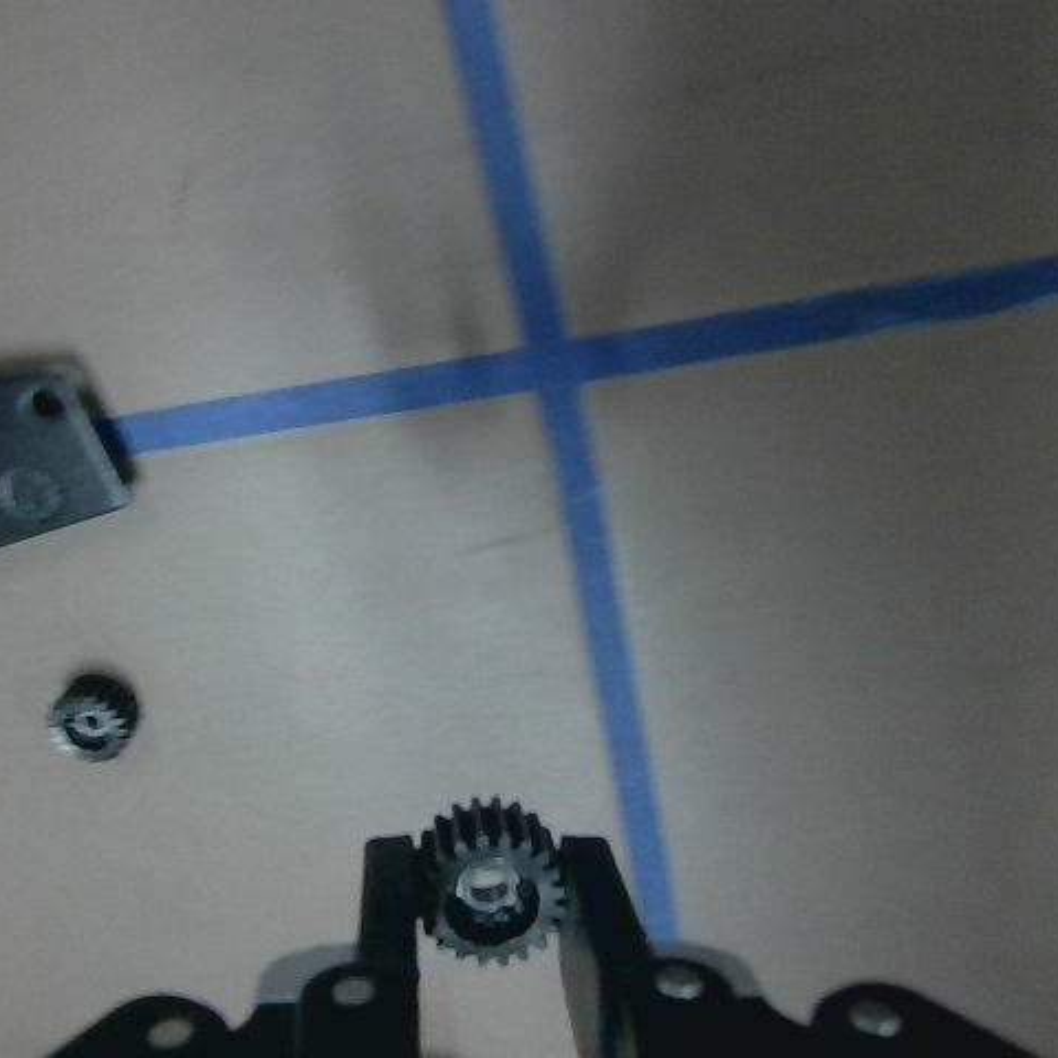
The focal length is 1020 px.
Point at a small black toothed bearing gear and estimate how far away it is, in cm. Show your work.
Position in the image: (95, 715)
Endpoints: (49, 717), (137, 717)
Apparent size = 137 - 49 = 88 px
True size: about 2.2 cm
Distance = focal length * true size / apparent size = 1020 * 2.2 / 88 = 25.5 cm
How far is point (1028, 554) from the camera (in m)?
0.23
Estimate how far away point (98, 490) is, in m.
0.24
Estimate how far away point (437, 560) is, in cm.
24.6
